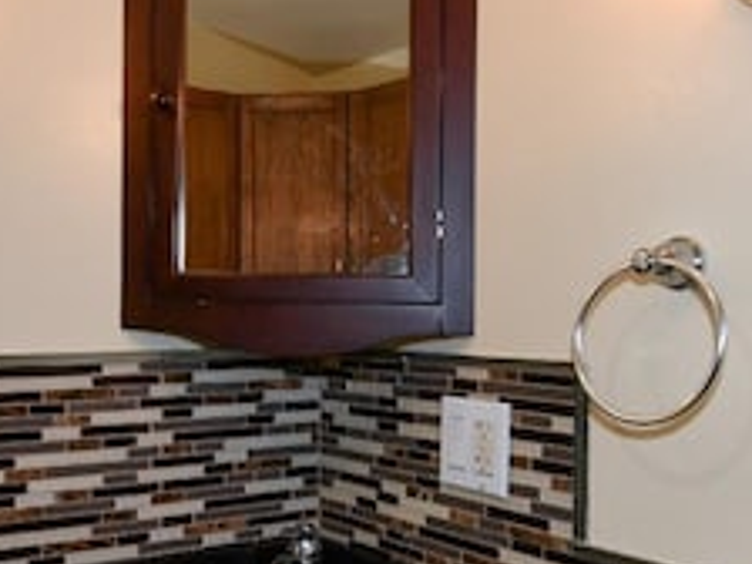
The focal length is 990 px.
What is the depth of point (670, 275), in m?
1.104
